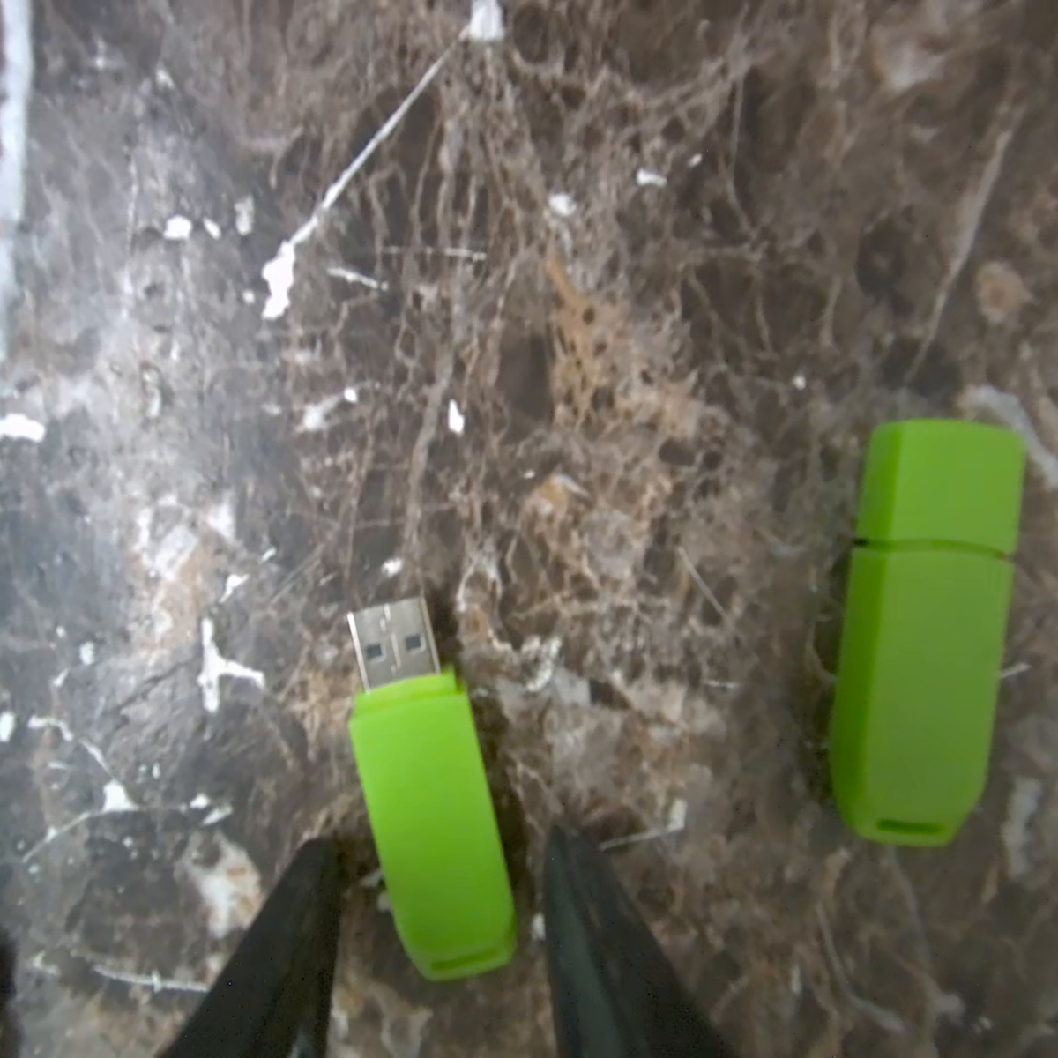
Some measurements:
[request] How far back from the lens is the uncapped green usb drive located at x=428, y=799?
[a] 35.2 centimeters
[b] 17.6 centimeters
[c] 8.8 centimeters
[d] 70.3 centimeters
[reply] [c] 8.8 centimeters
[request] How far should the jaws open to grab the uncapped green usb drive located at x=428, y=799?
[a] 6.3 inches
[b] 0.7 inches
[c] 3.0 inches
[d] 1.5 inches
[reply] [b] 0.7 inches
